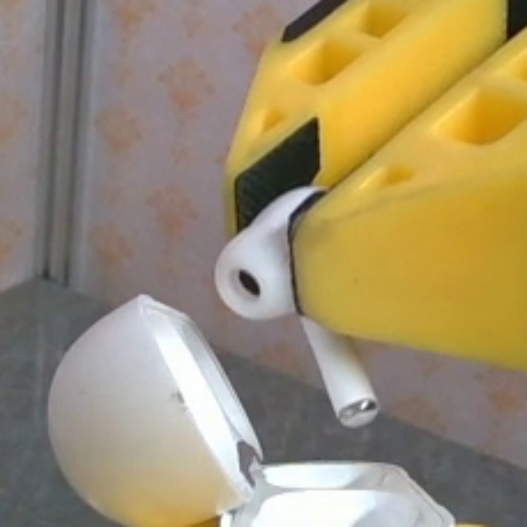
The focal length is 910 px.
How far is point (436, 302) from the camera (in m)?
0.12
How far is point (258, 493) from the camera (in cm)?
8.5
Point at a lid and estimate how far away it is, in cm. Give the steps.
Position in the image: (153, 443)
Endpoints: (95, 325), (194, 522)
Apparent span = √((194 − 95)² + (522 − 325)²) = 220 px
Physical span ≈ 1.9 cm
Depth = focal length × physical span ÷ apparent span = 910 × 1.9 ÷ 220 = 7.9 cm
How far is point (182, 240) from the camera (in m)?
0.89
